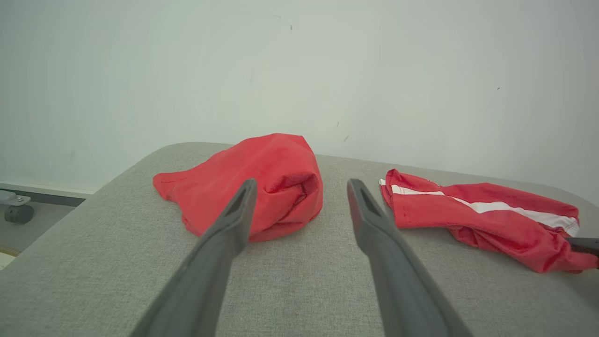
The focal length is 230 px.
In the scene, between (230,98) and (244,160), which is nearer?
(244,160)

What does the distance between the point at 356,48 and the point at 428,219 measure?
0.40 meters

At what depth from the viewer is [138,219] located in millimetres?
274

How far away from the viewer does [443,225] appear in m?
0.28

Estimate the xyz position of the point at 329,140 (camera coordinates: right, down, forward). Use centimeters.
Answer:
(8.2, -6.0, 61.3)

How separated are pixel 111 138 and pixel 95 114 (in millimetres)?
67

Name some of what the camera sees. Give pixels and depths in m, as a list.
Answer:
- garment [487,210]: 0.314 m

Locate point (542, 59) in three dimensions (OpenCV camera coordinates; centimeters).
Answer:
(61.1, -25.9, 53.8)

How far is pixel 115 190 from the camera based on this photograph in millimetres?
324

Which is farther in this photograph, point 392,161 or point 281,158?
point 392,161

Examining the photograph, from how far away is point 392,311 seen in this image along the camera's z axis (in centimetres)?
6.0

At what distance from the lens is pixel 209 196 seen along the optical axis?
0.23 m

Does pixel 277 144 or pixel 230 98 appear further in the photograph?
pixel 230 98

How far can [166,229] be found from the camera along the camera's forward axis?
0.27 m

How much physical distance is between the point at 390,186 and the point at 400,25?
0.38m

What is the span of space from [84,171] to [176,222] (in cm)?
57.5

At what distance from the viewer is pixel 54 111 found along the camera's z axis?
21.45 inches

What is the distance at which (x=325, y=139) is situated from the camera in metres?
0.61
